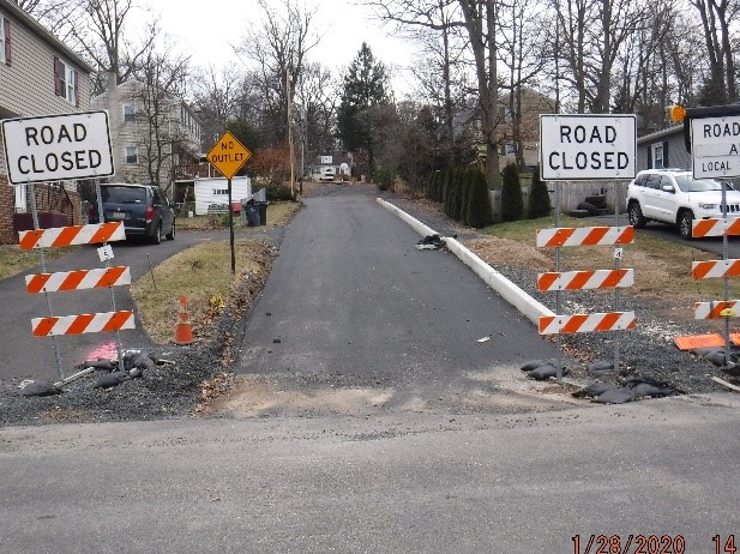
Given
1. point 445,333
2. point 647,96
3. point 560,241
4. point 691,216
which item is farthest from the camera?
point 647,96

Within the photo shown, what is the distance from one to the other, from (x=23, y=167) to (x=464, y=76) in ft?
112

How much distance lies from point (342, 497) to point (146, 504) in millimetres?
1221

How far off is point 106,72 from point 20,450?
50.2m

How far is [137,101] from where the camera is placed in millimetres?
55408

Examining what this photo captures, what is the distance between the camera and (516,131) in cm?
4319

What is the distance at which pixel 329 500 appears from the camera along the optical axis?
16.7ft

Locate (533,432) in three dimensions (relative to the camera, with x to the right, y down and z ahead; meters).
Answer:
(1.34, 1.28, 6.72)

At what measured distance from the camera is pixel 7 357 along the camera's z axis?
10.4 m

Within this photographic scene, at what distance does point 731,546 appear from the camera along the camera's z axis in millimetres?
4234

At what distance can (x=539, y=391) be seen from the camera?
336 inches

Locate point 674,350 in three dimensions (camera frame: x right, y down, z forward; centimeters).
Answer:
(362, 88, 971)

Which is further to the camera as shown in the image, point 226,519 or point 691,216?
point 691,216

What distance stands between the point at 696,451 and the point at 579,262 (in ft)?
42.4

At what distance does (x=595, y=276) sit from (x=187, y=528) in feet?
18.8

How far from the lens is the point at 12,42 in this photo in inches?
944

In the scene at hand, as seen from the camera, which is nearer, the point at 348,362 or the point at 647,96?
the point at 348,362

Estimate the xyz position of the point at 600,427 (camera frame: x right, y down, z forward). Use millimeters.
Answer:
(1914, 1251, 6791)

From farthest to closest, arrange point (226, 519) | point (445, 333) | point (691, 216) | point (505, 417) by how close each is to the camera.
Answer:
point (691, 216)
point (445, 333)
point (505, 417)
point (226, 519)

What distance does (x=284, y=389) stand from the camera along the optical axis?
897 centimetres

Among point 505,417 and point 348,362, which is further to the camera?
point 348,362

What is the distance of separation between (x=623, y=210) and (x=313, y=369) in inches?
859

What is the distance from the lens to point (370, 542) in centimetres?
440
